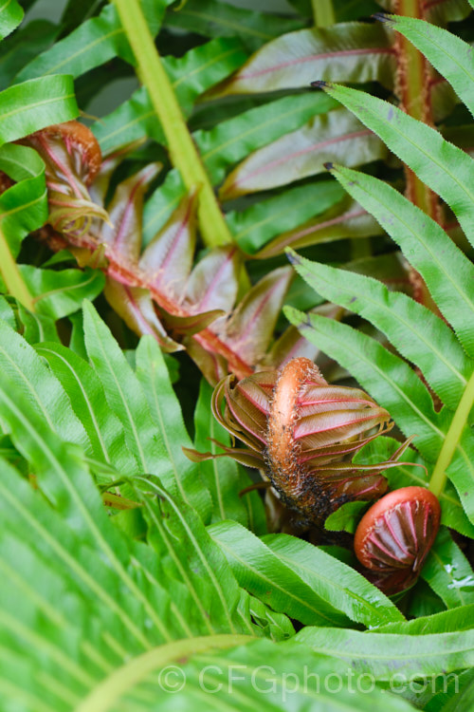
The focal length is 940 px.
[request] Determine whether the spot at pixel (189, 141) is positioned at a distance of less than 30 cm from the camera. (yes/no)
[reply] no
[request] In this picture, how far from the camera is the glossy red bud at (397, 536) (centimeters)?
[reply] 36.7 cm
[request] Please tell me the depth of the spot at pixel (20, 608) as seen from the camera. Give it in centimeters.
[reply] 25.8 cm
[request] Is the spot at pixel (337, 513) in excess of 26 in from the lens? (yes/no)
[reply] no
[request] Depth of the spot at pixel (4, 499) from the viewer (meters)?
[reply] 0.278 m
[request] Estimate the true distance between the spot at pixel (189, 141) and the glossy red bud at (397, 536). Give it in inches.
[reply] 8.9 in
